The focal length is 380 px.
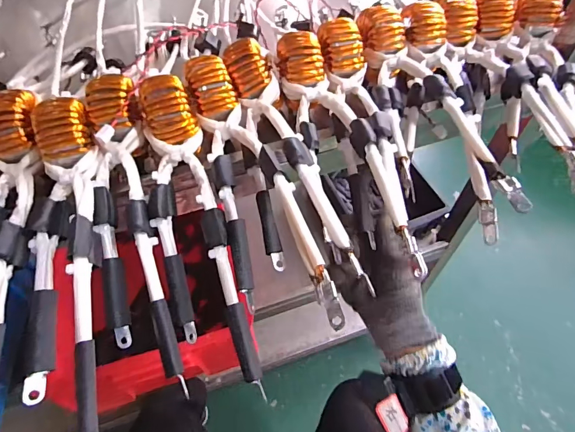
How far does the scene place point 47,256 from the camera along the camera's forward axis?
0.30 meters

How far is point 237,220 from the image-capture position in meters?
0.33

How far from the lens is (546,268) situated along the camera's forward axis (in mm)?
1260

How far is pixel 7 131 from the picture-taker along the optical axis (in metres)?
0.34

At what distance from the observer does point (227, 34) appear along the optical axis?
430mm

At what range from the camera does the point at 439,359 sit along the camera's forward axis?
0.34 m

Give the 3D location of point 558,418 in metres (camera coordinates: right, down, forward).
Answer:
(0.739, 0.553, 1.043)

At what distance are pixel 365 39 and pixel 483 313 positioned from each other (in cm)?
104.5

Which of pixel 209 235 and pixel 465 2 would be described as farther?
pixel 465 2

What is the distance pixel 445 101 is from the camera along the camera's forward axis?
14.12 inches

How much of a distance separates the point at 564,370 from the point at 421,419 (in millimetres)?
1091

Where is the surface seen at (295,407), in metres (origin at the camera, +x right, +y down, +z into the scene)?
(0.024, 0.547, 1.095)

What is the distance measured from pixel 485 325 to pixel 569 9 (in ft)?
3.17

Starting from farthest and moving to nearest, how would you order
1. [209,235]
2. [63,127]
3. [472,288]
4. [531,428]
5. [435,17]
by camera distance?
[472,288] > [531,428] > [435,17] > [63,127] > [209,235]

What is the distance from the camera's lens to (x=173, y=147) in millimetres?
344

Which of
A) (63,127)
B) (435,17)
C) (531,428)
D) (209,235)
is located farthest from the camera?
(531,428)

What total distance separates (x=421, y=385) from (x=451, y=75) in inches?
12.09

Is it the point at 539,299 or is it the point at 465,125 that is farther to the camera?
the point at 539,299

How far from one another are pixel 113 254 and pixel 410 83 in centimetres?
34.1

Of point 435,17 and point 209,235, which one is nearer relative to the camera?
point 209,235

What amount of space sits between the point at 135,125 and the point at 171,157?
5.3cm

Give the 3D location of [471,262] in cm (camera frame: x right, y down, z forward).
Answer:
(58.2, 14.8, 120.8)

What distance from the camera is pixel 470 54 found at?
429 mm
